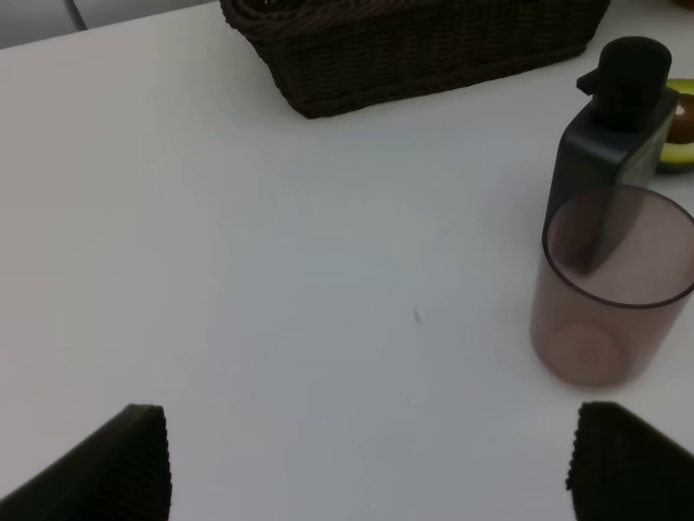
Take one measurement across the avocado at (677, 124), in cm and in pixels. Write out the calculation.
Physical size ≈ 5.9 cm
Edges: (677, 79), (677, 169)
Size in pixels = 169 − 79 = 90 px
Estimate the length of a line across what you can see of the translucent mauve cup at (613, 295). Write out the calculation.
Physical size ≈ 10.6 cm
Edges: (601, 386), (628, 187)
Size in pixels = √((628 − 601)² + (386 − 187)²) = 201 px
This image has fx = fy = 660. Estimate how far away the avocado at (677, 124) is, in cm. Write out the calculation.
Depth = focal length × physical size ÷ size in pixels = 660 × 5.9 ÷ 90 = 43.3 cm
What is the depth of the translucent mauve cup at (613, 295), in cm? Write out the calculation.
Depth = focal length × physical size ÷ size in pixels = 660 × 10.6 ÷ 201 = 34.8 cm
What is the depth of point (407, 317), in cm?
39.7
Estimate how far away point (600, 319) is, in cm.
29.7
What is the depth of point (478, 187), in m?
0.45
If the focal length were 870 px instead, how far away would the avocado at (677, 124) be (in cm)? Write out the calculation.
Depth = focal length × physical size ÷ size in pixels = 870 × 5.9 ÷ 90 = 57.0 cm
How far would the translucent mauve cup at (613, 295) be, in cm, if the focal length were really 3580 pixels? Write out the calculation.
Depth = focal length × physical size ÷ size in pixels = 3580 × 10.6 ÷ 201 = 188.8 cm
